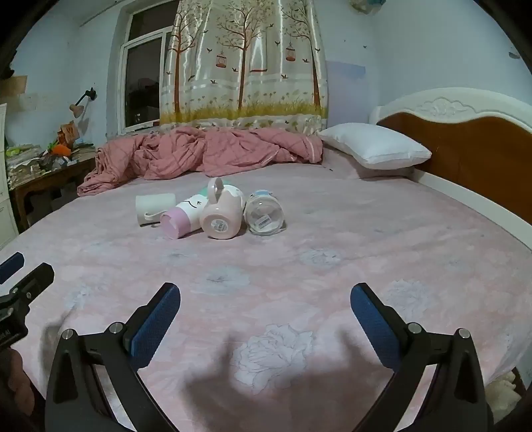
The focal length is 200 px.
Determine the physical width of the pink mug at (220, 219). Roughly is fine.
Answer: ~75 mm.
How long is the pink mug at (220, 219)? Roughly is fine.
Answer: ~118 mm.
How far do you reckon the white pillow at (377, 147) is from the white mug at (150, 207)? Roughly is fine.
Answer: ~885 mm.
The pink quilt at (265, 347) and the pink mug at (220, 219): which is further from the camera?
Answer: The pink mug.
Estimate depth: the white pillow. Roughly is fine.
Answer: ~749 mm.
